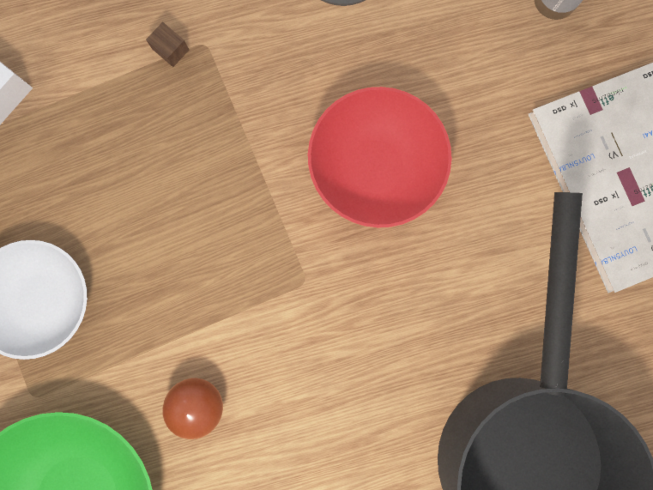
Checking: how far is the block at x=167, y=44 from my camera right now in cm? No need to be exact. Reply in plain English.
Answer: Measured from the camera, the block at x=167, y=44 is 59 cm away.
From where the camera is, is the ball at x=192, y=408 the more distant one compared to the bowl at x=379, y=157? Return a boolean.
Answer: False
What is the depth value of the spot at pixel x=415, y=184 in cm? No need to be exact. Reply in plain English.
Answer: The image puts the spot at pixel x=415, y=184 at a depth of 59 cm.
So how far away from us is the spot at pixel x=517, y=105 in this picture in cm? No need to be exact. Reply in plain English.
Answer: The spot at pixel x=517, y=105 lies at roughly 61 cm from the camera.
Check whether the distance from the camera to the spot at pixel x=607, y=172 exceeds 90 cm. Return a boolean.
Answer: False
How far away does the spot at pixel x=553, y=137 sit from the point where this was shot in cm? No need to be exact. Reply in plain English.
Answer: Looking through the camera, the spot at pixel x=553, y=137 is about 59 cm away.
